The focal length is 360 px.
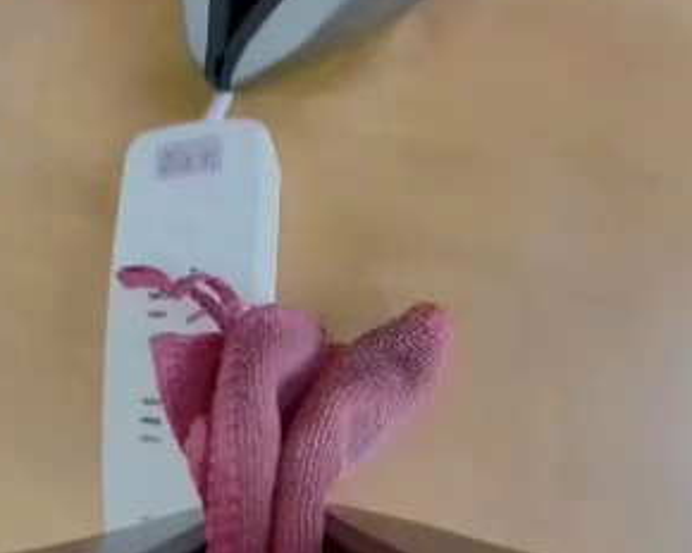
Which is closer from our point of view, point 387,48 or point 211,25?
point 211,25

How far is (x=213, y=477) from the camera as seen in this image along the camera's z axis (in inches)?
3.05

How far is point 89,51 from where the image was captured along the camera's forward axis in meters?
0.16

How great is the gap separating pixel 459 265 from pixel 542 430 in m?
0.07

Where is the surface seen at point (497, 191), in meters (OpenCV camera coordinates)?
(0.061, -0.034, 0.144)

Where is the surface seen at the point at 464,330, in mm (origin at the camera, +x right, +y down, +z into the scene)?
(45, 19, 135)

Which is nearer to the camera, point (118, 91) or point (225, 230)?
point (225, 230)

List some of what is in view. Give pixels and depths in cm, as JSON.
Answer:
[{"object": "cloth", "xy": [270, 442], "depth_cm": 8.6}]

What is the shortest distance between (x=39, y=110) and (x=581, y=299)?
28.5 cm

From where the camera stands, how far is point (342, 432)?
0.09 metres

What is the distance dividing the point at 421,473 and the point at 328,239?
3.80 inches

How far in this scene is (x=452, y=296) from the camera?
0.14 m

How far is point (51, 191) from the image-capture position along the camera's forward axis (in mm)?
148

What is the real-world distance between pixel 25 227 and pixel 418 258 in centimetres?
19.5

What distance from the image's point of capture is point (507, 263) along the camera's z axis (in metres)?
0.14

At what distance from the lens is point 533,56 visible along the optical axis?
0.507 feet

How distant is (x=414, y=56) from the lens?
0.500 feet
